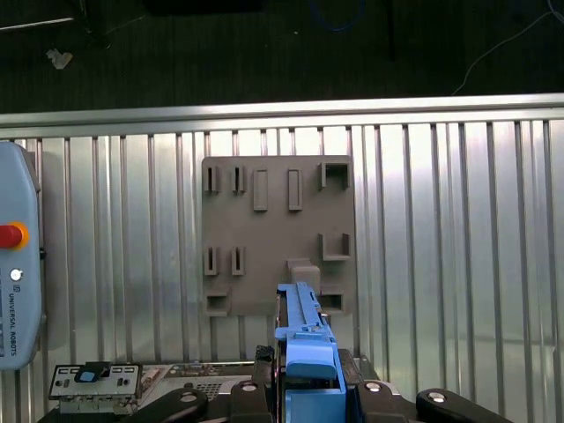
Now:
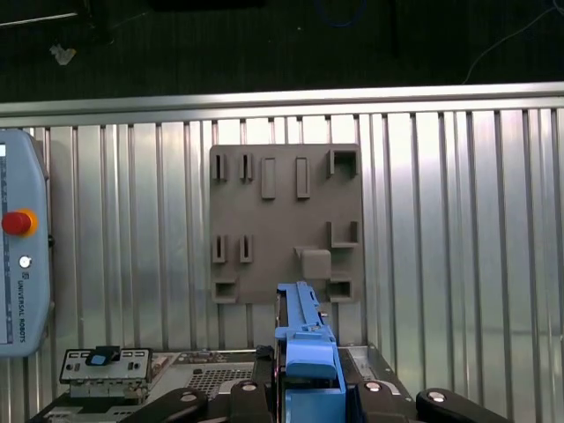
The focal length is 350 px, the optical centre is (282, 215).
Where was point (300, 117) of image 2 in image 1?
[292, 129]
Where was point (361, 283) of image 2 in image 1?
[353, 295]
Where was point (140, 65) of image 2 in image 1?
[137, 70]
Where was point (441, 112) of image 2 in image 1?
[434, 123]
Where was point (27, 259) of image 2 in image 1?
[18, 272]
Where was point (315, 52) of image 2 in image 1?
[312, 56]
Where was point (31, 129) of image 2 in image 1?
[22, 141]
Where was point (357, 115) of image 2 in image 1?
[349, 126]
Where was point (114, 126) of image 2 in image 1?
[106, 137]
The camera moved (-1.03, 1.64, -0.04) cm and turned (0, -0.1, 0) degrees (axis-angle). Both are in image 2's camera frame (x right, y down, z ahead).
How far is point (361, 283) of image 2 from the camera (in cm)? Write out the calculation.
Match in image 1: (353, 295)
Lens distortion: small
With the camera's turn undone = (353, 295) rotated by (0, 0.1, 0) degrees = (354, 295)
Disparity in y = 295 − 283 = 12 px
Pixels from centre = 295 − 215 = 80 px
Depth = (focal length × move down − pixels from centre × move ahead) / disparity = (350 × 1.64 − 80 × (-0.04)) / 12 = (574 − (-3.2)) / 12 = 577.2 / 12 = 48.1 cm
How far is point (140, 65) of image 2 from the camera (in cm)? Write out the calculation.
Match in image 1: (137, 70)
Lens distortion: small
With the camera's turn undone = (137, 70) rotated by (0, 0.1, 0) degrees = (138, 70)
Disparity in y = 70 − 65 = 5 px, too small to triangulate
Depth by eye ≈ 130.8 cm
